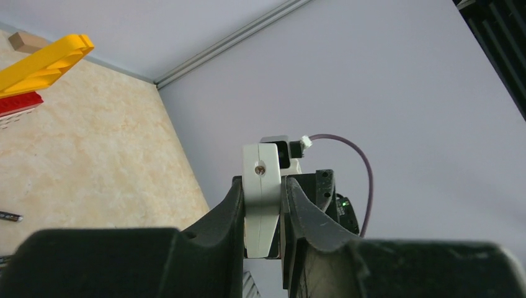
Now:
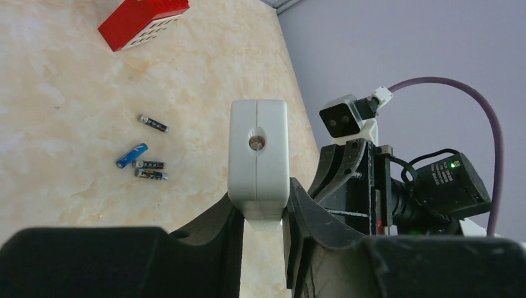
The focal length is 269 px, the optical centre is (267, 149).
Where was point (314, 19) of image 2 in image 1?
[193, 92]
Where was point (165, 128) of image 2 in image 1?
[17, 218]
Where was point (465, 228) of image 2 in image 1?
hidden
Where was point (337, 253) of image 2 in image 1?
on the gripper
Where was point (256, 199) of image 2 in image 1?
moved
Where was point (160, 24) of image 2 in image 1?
[9, 118]
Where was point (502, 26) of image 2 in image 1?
[328, 96]
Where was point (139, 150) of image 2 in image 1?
out of view
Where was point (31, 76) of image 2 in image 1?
out of view
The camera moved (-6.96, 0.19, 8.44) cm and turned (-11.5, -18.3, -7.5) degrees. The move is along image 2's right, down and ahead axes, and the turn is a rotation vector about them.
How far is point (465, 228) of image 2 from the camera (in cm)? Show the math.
Match in image 1: hidden, so can't triangulate
Depth by eye ≈ 33.9 cm
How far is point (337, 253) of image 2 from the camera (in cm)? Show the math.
Match in image 1: it moves with the camera, so can't triangulate
Depth by eye ≈ 4.9 cm
